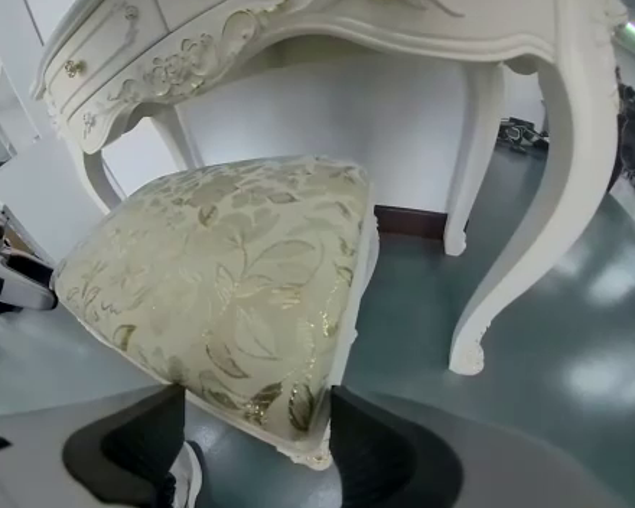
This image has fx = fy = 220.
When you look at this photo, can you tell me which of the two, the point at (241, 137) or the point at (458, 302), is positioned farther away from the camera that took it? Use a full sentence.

Of the point at (241, 137) and the point at (458, 302), the one farther from the camera is the point at (241, 137).

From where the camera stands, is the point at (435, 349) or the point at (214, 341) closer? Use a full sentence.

Of the point at (214, 341) and the point at (435, 349), the one nearer the lens is the point at (214, 341).

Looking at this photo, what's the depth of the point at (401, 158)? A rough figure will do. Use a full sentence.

Looking through the camera, the point at (401, 158) is about 63cm away.

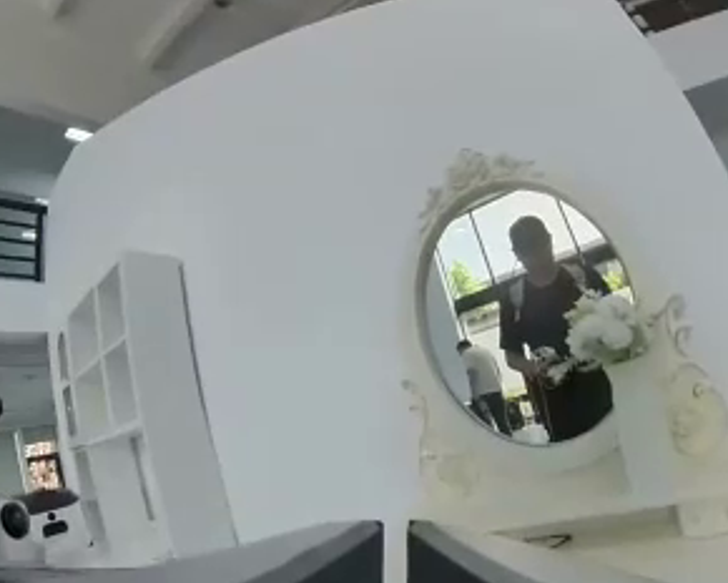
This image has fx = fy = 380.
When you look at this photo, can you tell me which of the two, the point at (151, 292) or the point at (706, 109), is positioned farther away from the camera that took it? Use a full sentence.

Of the point at (151, 292) and the point at (706, 109), the one farther from the camera is the point at (706, 109).

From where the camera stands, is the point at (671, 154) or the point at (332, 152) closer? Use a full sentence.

Of the point at (332, 152) and the point at (671, 154), the one nearer the lens is the point at (671, 154).

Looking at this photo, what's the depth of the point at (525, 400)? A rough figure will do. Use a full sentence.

Looking through the camera, the point at (525, 400) is about 70cm away.

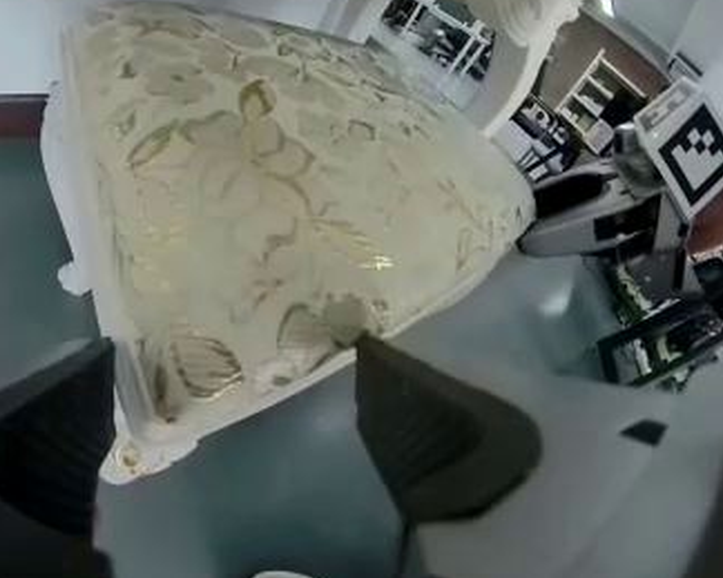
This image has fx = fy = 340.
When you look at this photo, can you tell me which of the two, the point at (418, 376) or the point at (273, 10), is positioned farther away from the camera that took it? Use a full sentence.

Of the point at (418, 376) and the point at (273, 10), the one farther from the camera is the point at (273, 10).

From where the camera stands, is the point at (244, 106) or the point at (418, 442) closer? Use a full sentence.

Of the point at (418, 442) and the point at (244, 106), the one nearer the lens is the point at (418, 442).

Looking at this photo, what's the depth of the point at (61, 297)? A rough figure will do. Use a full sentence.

Looking through the camera, the point at (61, 297) is about 38cm away.

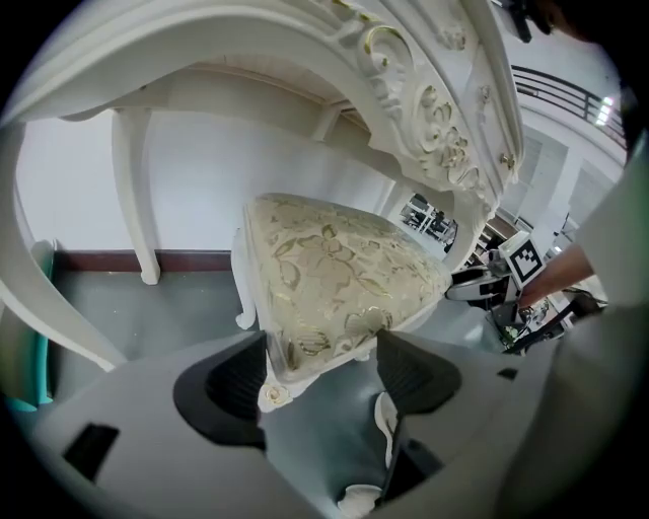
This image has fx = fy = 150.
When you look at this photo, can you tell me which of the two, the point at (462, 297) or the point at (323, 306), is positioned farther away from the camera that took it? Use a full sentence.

Of the point at (462, 297) and the point at (323, 306), the one farther from the camera is the point at (462, 297).

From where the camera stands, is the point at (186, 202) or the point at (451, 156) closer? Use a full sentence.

Of the point at (451, 156) and the point at (186, 202), the one nearer the lens is the point at (451, 156).

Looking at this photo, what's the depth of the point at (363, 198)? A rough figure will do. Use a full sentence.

Looking through the camera, the point at (363, 198) is about 64cm away.

